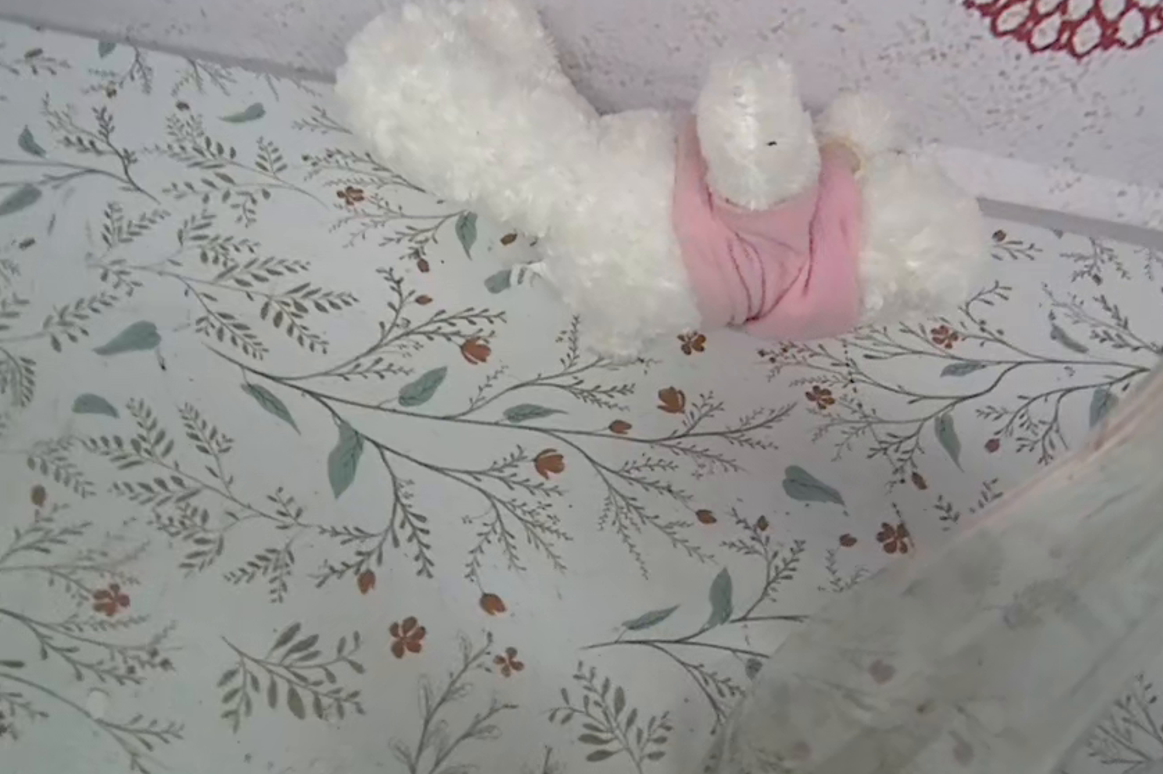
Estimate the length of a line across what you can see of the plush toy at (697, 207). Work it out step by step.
Physical size: about 30.4 cm
Opposite edges: (351, 131), (980, 270)
Size in the image = sqrt((980 - 351)^2 + (270 - 131)^2) = 644 px
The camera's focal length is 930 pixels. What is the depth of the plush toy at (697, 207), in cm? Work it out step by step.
Depth = focal length * physical size / size in the image = 930 * 30.4 / 644 = 43.9 cm
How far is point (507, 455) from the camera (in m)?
0.452
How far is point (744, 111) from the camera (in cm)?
37.7
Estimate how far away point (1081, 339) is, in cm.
52.7
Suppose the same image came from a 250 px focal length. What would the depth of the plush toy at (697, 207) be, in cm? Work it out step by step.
Depth = focal length * physical size / size in the image = 250 * 30.4 / 644 = 11.8 cm
